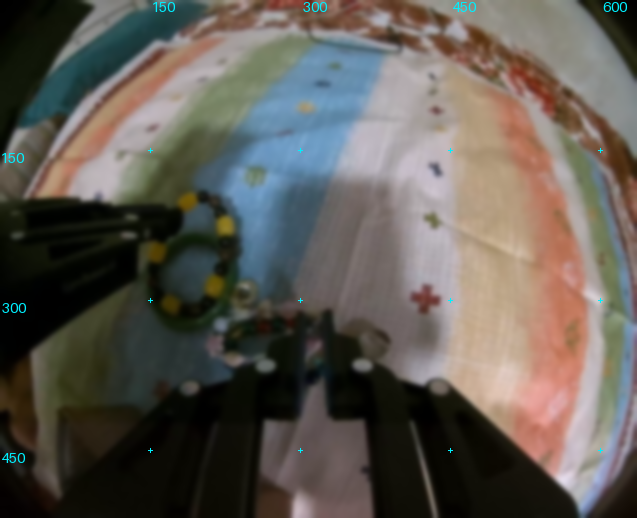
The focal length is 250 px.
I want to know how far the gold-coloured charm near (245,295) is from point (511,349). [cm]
19.8 cm
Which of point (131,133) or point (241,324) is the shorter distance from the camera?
point (241,324)
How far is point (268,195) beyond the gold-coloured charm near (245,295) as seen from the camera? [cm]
2.8 cm
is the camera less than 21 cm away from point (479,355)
yes
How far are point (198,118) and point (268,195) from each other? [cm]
15.9 cm
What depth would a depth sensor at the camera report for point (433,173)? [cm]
18.5 cm
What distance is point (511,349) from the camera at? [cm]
13.2 cm
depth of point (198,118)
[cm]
22.4 cm
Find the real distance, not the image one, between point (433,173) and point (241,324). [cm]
19.0 cm
